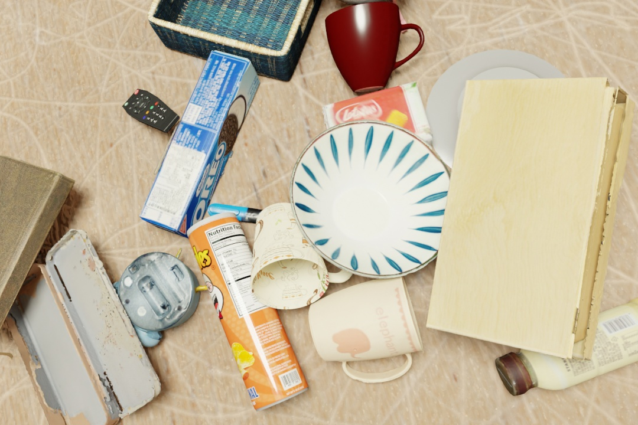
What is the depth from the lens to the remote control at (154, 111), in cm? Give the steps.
Edges: (129, 96), (173, 127)
Real size across the view ≈ 6.6 cm
Apparent size = √((173 - 129)² + (127 - 96)²) = 54 px
Focal length ≈ 540 px
Distance from the camera = focal length · real size / apparent size = 540 · 6.6 / 54 = 66.0 cm
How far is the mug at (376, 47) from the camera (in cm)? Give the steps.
Edges: (327, 41), (424, 41)
Real size across the view ≈ 11.5 cm
Apparent size = 424 - 327 = 97 px
Distance from the camera = focal length · real size / apparent size = 540 · 11.5 / 97 = 64.0 cm
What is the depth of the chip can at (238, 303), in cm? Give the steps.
Edges: (209, 216), (283, 401)
Real size across the view ≈ 22.2 cm
Apparent size = √((283 - 209)² + (401 - 216)²) = 199 px
Distance from the camera = focal length · real size / apparent size = 540 · 22.2 / 199 = 60.2 cm
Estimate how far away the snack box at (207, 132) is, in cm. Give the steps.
Edges: (240, 57), (164, 229)
Real size across the view ≈ 23.0 cm
Apparent size = √((240 - 164)² + (229 - 57)²) = 188 px
Distance from the camera = focal length · real size / apparent size = 540 · 23.0 / 188 = 66.1 cm
